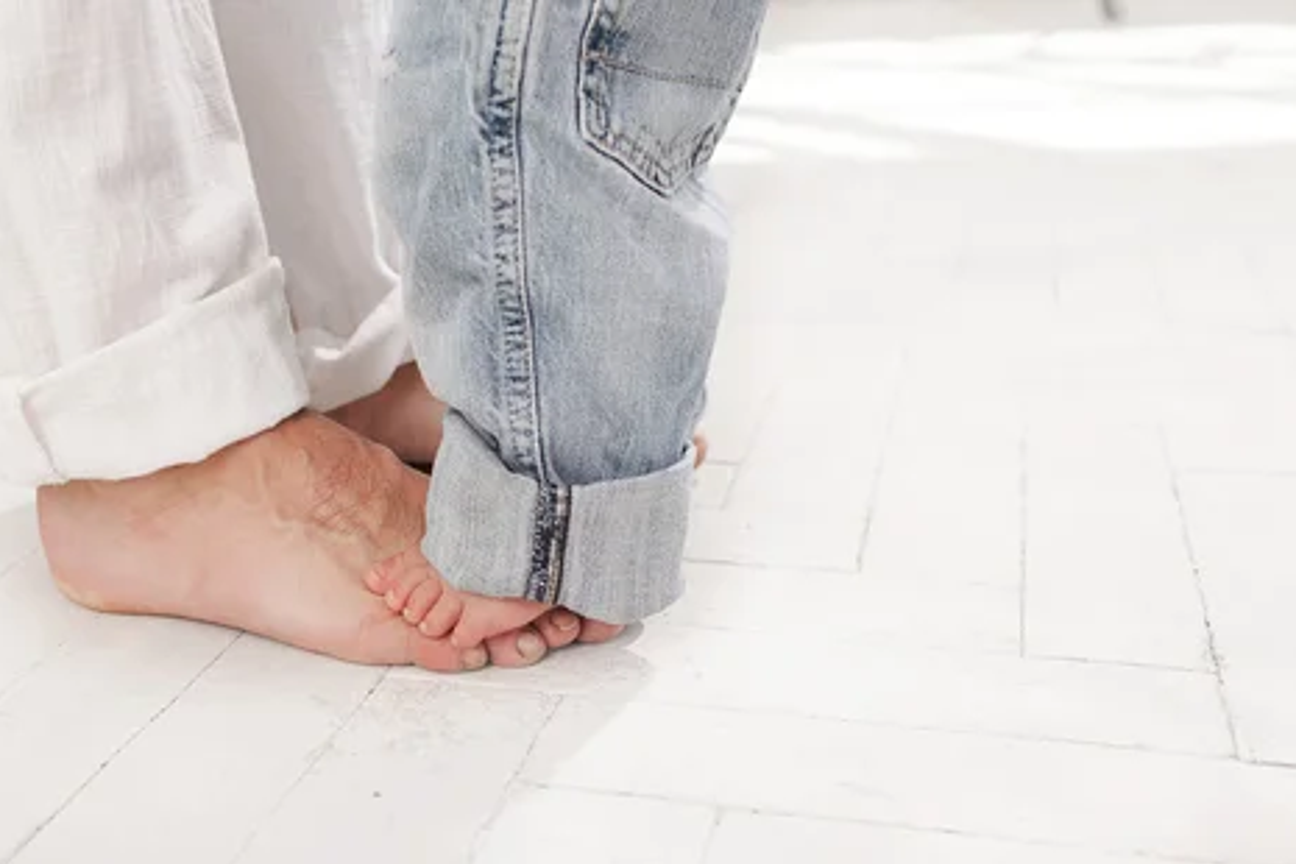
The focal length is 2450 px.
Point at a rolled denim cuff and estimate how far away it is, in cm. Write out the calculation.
Position in the image: (578, 525)
Edge pixels: (427, 505), (678, 558)
Apparent size = sqrt((678 - 427)^2 + (558 - 505)^2) = 257 px
True size: about 10.5 cm
Distance = focal length * true size / apparent size = 2450 * 10.5 / 257 = 100.1 cm
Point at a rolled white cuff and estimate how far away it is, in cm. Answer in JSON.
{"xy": [135, 394], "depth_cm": 102.9}
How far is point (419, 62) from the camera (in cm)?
93.3
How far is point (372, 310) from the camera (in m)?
1.215
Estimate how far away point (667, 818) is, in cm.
92.3
